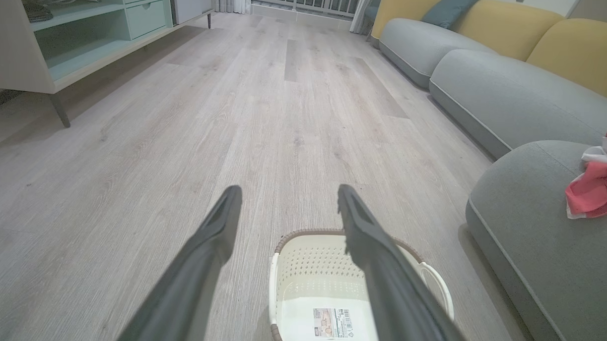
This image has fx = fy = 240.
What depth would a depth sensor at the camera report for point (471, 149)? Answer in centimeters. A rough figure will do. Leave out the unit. 123
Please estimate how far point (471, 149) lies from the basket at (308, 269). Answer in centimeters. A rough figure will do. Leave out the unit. 114
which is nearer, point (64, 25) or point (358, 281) point (358, 281)
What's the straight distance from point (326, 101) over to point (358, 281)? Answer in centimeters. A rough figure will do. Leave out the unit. 108
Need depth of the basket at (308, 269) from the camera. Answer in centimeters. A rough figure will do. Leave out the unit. 54
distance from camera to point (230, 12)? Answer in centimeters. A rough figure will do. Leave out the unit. 335
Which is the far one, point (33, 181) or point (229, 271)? point (33, 181)
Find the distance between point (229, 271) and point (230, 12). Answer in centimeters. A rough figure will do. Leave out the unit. 388
